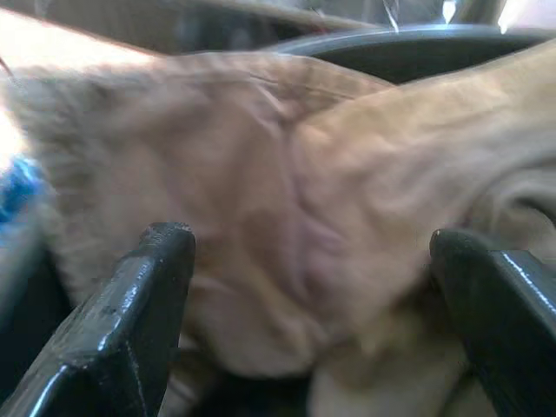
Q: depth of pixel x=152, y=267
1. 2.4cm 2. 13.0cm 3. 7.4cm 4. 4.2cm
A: 3
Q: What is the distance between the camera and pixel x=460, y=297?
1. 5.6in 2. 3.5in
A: 2
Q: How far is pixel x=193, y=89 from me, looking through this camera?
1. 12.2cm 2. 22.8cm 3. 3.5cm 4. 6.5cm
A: 1
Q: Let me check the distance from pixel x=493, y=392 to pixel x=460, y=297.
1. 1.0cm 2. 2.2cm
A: 2
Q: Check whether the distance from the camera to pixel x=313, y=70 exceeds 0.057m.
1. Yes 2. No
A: 1
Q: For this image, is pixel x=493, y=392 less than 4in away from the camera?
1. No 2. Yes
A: 2
